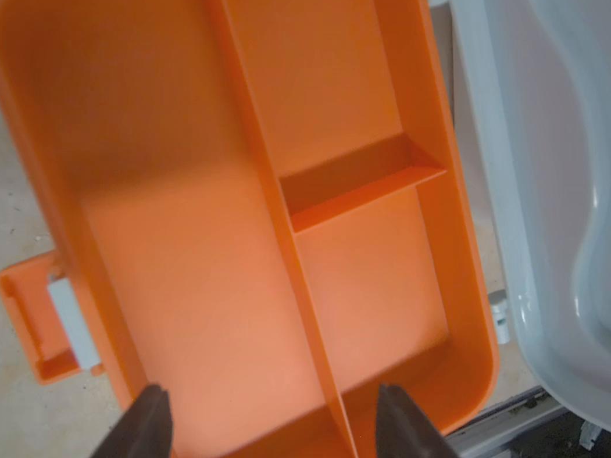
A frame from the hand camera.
Left or right: which way must the jaws travel to line up with the orange tray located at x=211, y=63?
[A] right
[B] left
B
Which way in the onboard image, up or down, gets the tool pointing at the orange tray?
[A] down
[B] up
B
Along the approach direction, how far is the orange tray past the fingertips?
[A] 194 millimetres
[B] 19 millimetres
[C] 41 millimetres
[D] 89 millimetres
D
